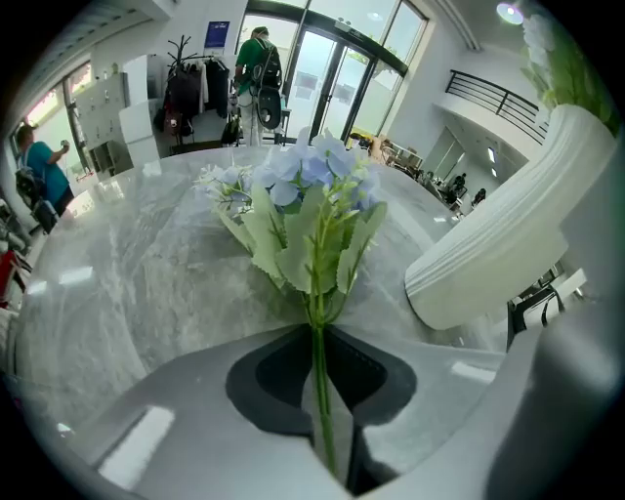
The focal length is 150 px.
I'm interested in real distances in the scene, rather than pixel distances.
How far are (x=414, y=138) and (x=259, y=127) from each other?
4.207m

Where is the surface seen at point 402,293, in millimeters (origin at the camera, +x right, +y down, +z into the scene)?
(100, 46, 150)

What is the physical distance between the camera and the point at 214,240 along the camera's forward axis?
0.420ft

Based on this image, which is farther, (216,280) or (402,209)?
(402,209)

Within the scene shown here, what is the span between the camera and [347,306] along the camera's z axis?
0.413 feet

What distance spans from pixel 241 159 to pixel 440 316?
39.3 centimetres

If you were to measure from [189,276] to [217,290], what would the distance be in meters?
0.030

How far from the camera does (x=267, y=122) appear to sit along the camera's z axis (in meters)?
1.153

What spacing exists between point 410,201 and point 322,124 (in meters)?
3.380

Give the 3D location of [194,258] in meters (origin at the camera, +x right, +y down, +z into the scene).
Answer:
(-0.109, 0.005, 0.113)

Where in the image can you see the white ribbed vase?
(508, 244)

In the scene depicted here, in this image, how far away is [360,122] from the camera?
265.6 centimetres

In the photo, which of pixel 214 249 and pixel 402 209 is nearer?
pixel 214 249

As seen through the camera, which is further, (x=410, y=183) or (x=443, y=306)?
(x=410, y=183)

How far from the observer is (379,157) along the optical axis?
285.9 centimetres

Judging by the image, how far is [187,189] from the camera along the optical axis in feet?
0.535

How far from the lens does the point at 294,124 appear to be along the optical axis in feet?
7.803

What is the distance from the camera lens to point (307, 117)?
233.6 cm
